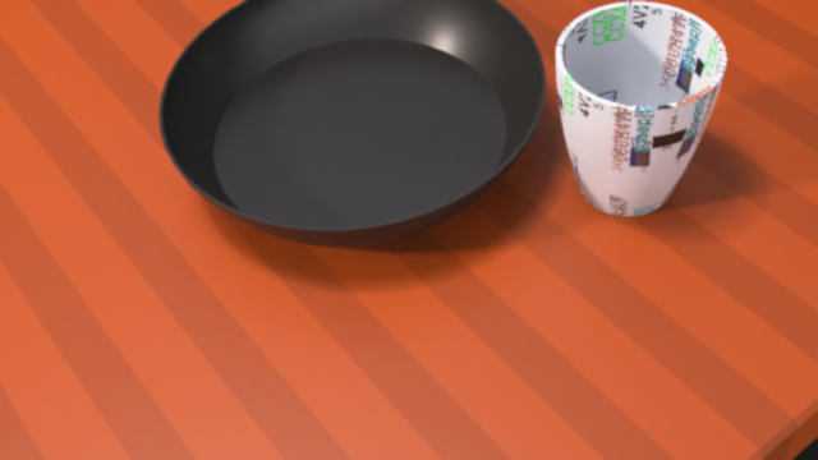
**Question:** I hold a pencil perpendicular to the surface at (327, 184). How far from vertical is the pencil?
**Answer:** ~0 degrees.

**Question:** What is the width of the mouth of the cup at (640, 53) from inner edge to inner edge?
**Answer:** ~0.05 m.

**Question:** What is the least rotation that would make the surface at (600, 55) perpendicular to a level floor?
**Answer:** ~7 degrees.

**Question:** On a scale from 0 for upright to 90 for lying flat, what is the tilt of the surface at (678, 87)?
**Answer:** ~9 degrees.

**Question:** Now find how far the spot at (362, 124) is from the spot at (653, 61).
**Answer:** ~0.11 m.

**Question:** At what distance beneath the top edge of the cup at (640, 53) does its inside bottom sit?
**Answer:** ~0.05 m.

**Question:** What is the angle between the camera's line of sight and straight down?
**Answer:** ~41 degrees.

